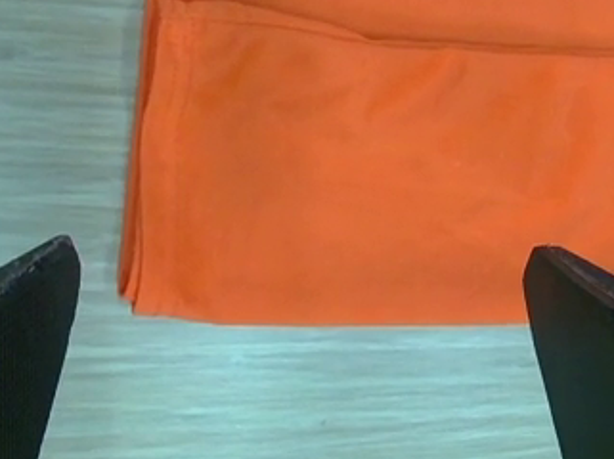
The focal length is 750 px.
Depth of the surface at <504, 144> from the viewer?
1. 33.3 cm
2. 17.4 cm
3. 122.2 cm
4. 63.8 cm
1
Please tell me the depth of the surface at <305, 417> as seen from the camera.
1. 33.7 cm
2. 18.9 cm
1
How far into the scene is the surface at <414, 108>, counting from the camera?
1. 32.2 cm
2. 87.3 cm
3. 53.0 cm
1
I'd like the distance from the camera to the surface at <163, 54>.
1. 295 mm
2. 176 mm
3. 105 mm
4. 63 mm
1
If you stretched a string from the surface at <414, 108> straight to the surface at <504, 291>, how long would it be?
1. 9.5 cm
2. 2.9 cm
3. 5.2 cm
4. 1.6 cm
1
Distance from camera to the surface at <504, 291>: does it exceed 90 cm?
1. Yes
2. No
2
